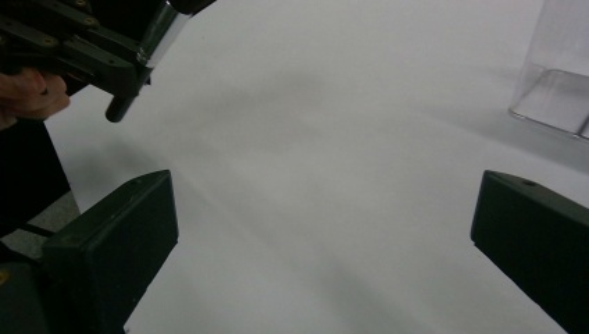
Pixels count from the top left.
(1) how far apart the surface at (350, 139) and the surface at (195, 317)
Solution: ~17.2 cm
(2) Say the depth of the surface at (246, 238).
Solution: ~22.1 cm
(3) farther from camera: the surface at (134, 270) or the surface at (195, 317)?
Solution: the surface at (195, 317)
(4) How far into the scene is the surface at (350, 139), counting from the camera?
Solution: ~24.8 cm
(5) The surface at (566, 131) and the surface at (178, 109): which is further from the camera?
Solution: the surface at (178, 109)
